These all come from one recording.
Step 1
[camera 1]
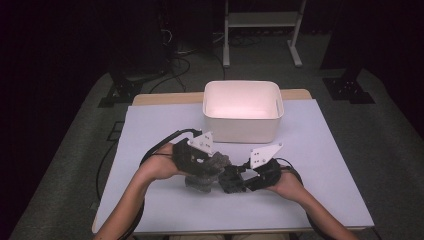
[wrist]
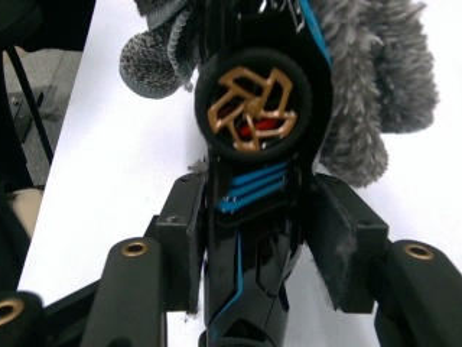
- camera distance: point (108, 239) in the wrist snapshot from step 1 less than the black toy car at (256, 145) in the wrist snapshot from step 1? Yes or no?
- No.
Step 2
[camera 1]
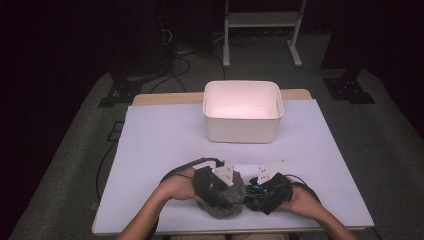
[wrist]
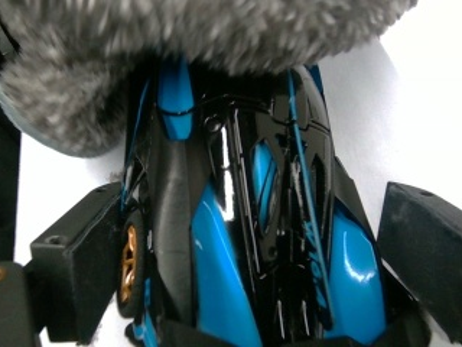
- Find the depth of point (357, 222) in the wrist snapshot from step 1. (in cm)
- The distance from the camera to point (357, 222) in the wrist snapshot from step 1 is 6.9 centimeters.
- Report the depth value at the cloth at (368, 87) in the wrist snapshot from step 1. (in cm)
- The image puts the cloth at (368, 87) in the wrist snapshot from step 1 at a depth of 7.6 centimeters.
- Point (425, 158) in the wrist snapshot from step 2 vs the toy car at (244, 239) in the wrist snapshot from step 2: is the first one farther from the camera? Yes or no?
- Yes.
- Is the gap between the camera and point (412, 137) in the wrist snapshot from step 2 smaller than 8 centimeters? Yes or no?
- No.
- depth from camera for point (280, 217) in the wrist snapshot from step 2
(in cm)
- Point (280, 217) in the wrist snapshot from step 2 lies at roughly 6.4 centimeters from the camera.
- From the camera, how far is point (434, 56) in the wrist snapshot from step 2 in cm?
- From the lens, point (434, 56) in the wrist snapshot from step 2 is about 14.2 centimeters away.
